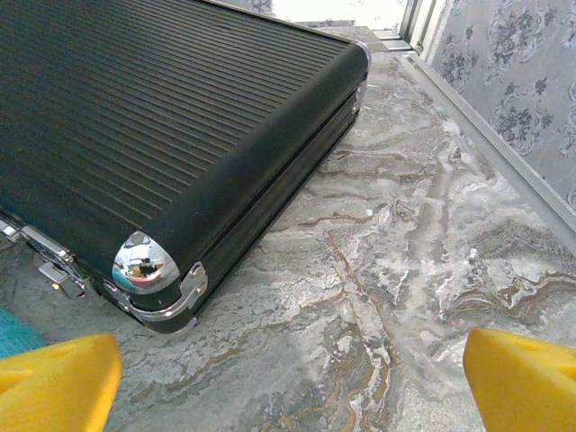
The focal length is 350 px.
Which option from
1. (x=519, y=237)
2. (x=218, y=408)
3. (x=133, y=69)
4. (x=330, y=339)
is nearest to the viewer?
(x=218, y=408)

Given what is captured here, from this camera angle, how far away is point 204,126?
6.26 inches

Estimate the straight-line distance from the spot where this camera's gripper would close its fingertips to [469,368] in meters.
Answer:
0.05

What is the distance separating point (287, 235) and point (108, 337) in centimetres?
12.4

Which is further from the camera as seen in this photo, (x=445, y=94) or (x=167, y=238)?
(x=445, y=94)

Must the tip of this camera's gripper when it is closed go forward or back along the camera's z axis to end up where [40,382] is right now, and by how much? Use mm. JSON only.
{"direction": "back", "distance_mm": 26}

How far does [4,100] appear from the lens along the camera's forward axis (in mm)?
164

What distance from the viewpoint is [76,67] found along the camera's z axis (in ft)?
0.61

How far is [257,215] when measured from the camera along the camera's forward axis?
16.6 centimetres

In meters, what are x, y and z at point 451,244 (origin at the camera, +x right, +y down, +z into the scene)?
(0.095, 0.016, 0.206)

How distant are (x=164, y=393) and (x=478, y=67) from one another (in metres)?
0.42

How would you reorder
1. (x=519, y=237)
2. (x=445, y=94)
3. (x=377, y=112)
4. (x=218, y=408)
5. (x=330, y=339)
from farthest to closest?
(x=445, y=94) → (x=377, y=112) → (x=519, y=237) → (x=330, y=339) → (x=218, y=408)

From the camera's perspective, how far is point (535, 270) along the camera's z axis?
0.645ft

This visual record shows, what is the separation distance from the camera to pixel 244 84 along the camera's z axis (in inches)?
7.26

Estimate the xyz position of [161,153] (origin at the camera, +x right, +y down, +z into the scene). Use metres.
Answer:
(-0.053, -0.026, 0.146)

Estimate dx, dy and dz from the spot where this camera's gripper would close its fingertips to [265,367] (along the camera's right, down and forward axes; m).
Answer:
(-0.012, 0.031, 0.061)

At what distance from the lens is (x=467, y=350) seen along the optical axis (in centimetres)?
9.4

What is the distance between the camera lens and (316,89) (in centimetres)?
18.8

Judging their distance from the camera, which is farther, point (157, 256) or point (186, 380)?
point (186, 380)

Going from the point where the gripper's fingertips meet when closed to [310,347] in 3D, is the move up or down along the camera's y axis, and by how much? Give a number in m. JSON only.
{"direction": "down", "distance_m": 0.025}

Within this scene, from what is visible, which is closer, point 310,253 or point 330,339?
point 330,339

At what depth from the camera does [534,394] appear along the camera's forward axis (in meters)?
0.07

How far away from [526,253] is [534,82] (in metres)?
0.20

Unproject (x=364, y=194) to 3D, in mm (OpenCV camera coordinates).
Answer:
(49, -14, 228)

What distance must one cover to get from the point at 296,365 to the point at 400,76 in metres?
0.29

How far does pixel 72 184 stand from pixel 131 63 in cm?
9.5
